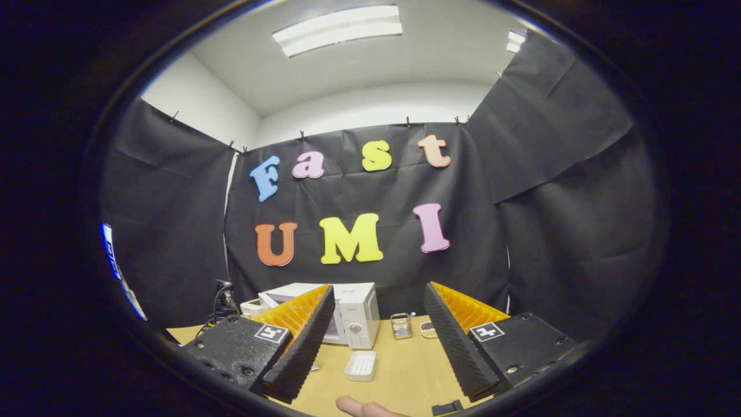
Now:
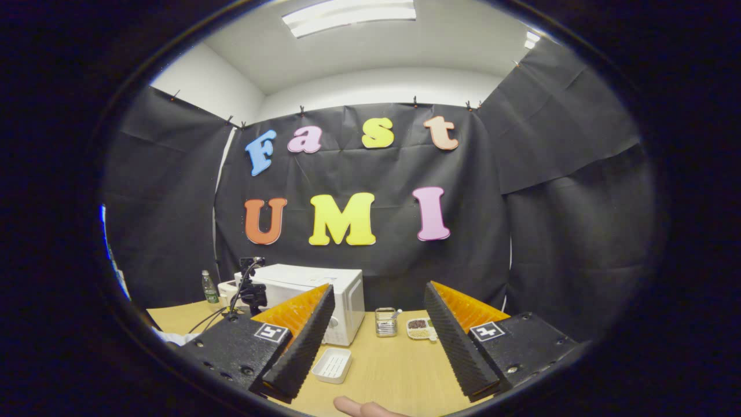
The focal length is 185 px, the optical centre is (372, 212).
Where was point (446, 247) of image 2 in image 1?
[448, 256]
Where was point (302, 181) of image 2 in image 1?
[310, 205]
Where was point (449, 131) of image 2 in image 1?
[441, 148]
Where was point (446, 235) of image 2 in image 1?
[446, 246]
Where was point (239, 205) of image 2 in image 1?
[249, 230]
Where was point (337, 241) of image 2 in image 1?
[347, 259]
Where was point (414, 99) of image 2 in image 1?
[407, 120]
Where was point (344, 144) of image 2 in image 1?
[346, 168]
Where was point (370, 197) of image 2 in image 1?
[375, 217]
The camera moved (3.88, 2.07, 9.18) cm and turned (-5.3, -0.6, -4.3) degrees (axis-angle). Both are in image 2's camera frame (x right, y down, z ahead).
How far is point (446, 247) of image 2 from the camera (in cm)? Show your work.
Same point in image 1: (448, 256)
Lens distortion: too large to triangulate
Depth ≈ 87.5 cm
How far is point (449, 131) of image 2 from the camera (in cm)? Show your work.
Same point in image 1: (441, 148)
Lens distortion: too large to triangulate
Depth ≈ 98.7 cm
